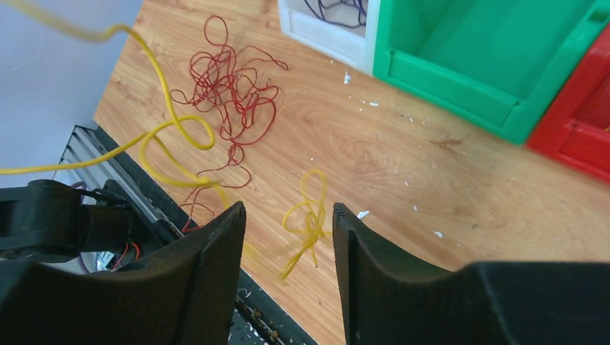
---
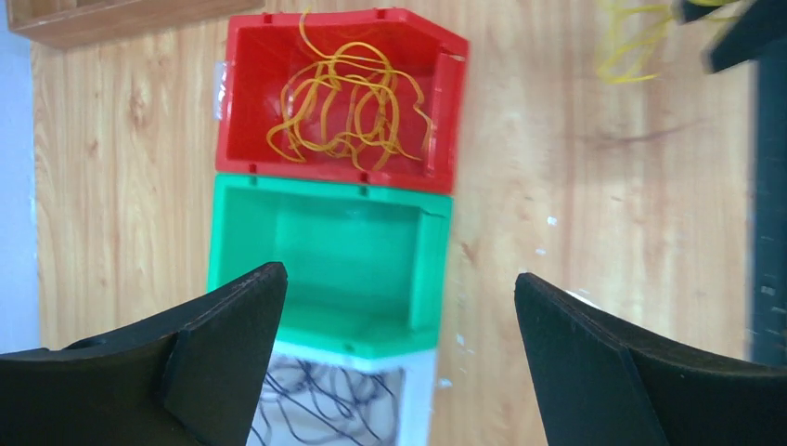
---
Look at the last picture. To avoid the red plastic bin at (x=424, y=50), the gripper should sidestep left.
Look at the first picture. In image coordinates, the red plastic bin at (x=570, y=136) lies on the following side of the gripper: right.
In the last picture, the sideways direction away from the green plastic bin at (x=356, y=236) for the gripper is right.
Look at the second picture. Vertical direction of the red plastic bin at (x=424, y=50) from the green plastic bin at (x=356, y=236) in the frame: up
